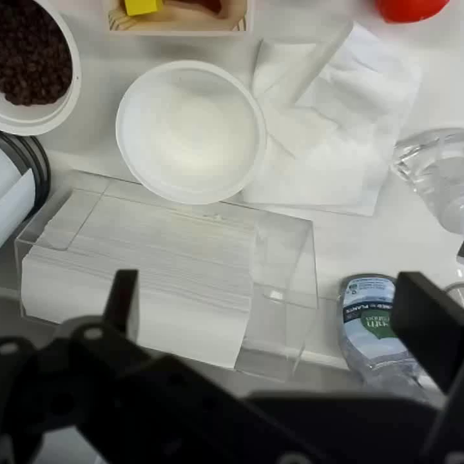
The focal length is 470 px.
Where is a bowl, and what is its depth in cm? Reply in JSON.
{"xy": [189, 116], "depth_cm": 52.0}
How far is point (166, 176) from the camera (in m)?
0.531
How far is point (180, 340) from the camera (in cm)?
49.8
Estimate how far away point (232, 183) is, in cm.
51.5
